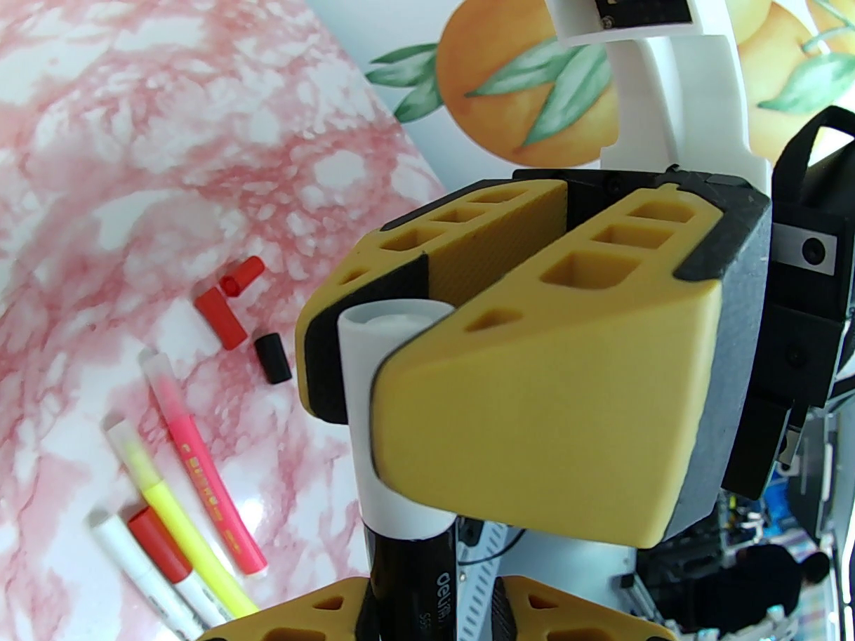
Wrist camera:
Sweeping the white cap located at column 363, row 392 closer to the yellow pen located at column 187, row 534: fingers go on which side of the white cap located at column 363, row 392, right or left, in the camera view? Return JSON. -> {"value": "right"}
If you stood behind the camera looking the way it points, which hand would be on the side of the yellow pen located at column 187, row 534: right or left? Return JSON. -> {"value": "left"}
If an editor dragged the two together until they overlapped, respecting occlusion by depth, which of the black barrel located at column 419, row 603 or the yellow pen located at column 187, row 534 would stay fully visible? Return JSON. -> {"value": "the black barrel"}
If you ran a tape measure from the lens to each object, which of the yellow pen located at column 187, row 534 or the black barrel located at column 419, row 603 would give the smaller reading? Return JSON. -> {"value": "the black barrel"}
